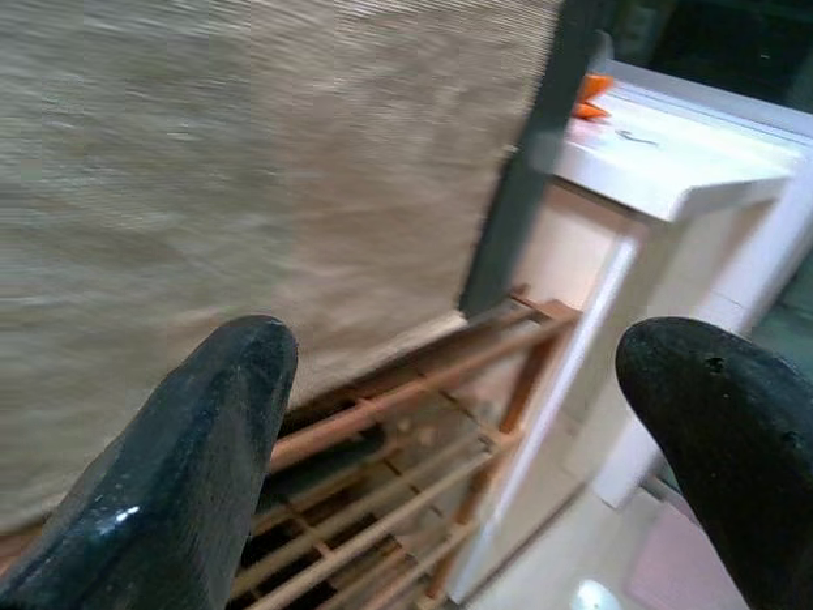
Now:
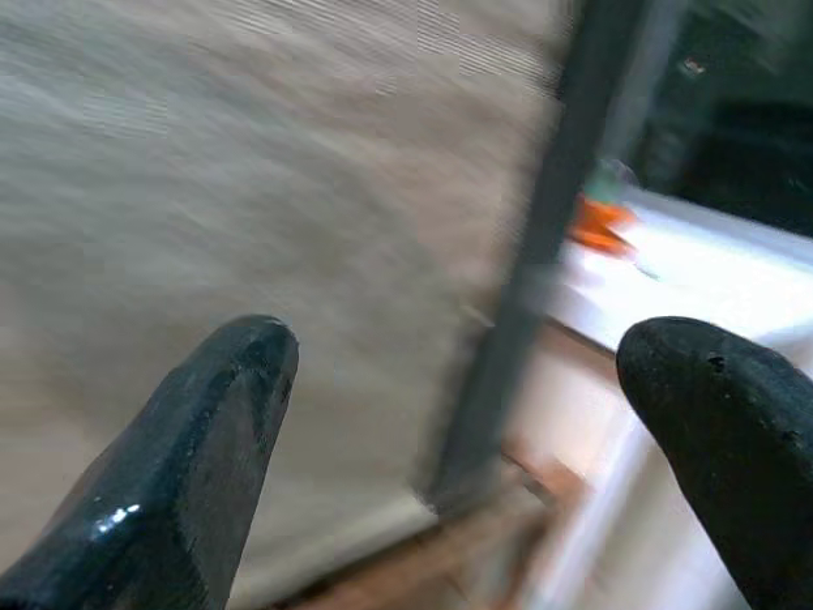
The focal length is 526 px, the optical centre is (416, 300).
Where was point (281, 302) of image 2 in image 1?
[387, 119]
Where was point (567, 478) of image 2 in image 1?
[565, 311]
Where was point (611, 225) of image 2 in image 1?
[597, 95]
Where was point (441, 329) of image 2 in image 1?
[490, 161]
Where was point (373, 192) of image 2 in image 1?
[457, 24]
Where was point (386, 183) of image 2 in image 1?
[466, 17]
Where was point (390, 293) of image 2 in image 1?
[460, 121]
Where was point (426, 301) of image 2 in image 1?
[482, 132]
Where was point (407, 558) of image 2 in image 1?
[450, 365]
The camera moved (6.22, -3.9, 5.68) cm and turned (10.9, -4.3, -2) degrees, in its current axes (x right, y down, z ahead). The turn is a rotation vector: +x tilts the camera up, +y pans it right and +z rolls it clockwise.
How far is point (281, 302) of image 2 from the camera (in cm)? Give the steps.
In image 1: (387, 119)
Lens distortion: small
With the camera's turn undone = (387, 119) rotated by (-10.9, 4.3, 2) degrees = (431, 225)
Parallax in x = 431 - 281 = 150 px
Pixels from centre = 431 - 416 = 15 px
Depth = (focal length * move right - pixels from centre * move ahead) / parallax = (526 * 6.22 - 15 * 5.68) / 150 = (3271.72 - 85.2) / 150 = 3186.52 / 150 = 21.2 cm
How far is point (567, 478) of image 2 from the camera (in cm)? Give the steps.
In image 1: (565, 311)
Lens distortion: small
With the camera's turn undone = (565, 311) rotated by (-10.9, 4.3, 2) degrees = (611, 421)
Parallax in y = 421 - 478 = -57 px
Pixels from centre = 421 - 300 = 121 px
Depth = (focal length * move down - pixels from centre * move ahead) / parallax = (526 * (-3.9) - 121 * 5.68) / (-57) = (-2051.4 - 687.28) / (-57) = -2738.68 / (-57) = 48.0 cm
